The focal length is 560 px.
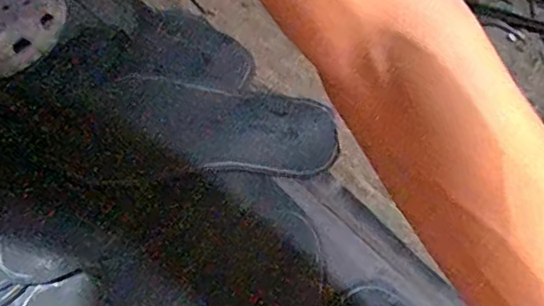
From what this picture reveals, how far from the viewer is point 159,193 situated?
48.3 centimetres

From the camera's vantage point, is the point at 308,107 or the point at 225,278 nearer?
the point at 225,278

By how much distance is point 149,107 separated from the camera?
50.1 cm

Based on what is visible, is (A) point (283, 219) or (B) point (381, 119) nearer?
(B) point (381, 119)

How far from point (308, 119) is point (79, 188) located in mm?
209

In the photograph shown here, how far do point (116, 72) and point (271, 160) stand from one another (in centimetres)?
16.7

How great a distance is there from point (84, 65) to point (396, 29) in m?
0.371

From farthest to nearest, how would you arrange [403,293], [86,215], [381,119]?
[86,215] → [403,293] → [381,119]

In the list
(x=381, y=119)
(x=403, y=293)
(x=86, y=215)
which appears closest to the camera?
(x=381, y=119)

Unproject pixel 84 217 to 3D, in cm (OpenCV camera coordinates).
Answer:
(-16.1, 5.5, 47.9)

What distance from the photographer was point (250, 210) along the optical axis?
0.464 meters

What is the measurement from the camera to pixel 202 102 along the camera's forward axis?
1.621 ft

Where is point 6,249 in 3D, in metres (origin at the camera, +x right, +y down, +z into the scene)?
(-0.219, 0.079, 0.461)

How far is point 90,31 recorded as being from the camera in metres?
0.534

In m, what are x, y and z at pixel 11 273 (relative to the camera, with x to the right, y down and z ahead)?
(-0.211, 0.098, 0.454)

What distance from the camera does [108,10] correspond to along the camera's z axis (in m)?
0.557

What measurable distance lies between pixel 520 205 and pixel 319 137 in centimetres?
26.2

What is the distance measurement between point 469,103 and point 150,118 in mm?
333

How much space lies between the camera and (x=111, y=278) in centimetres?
45.6

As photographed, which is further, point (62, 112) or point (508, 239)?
point (62, 112)

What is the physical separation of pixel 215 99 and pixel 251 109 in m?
0.033

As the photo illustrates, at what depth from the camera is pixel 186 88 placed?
0.498 m

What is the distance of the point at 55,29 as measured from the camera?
0.532 m
